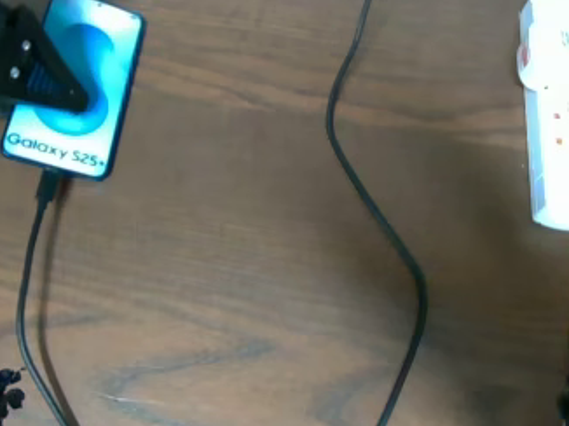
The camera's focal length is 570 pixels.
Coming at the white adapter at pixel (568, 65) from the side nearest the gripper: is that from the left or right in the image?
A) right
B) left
B) left
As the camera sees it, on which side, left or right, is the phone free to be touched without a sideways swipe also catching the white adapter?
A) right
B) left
B) left
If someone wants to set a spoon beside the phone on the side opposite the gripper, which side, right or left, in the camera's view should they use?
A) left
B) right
A) left
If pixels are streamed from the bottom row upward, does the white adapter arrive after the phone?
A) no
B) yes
B) yes
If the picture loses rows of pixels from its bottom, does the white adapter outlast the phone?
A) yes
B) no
A) yes
